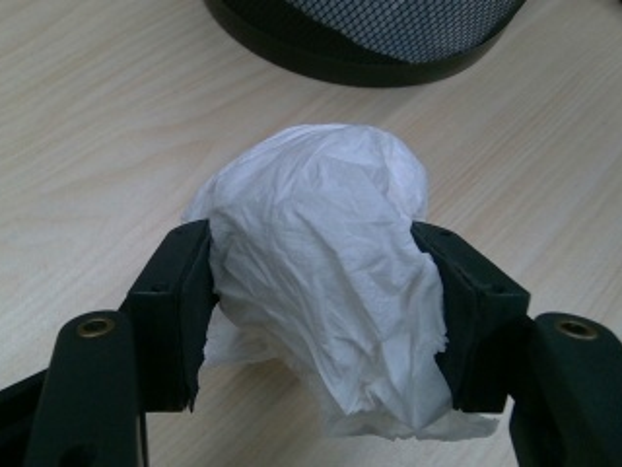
[INFO] crumpled white tissue wad (x, y): column 325, row 263
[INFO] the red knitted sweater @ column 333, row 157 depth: Not in the image
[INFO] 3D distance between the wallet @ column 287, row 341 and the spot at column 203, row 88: Not in this picture
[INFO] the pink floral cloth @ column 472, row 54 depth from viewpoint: No pink floral cloth in this image
